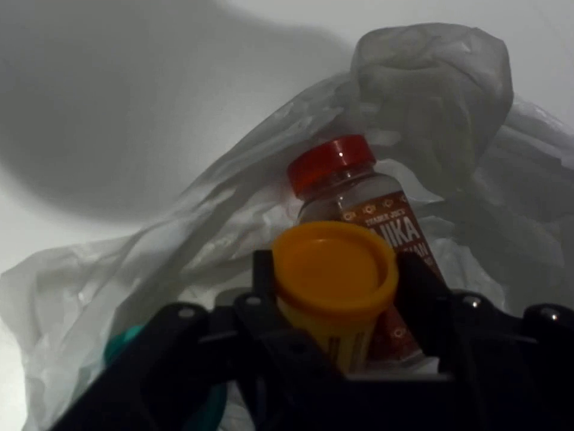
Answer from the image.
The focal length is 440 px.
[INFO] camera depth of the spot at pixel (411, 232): 0.191 m
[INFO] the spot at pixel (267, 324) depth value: 0.114 m
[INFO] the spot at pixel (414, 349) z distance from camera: 0.184 m
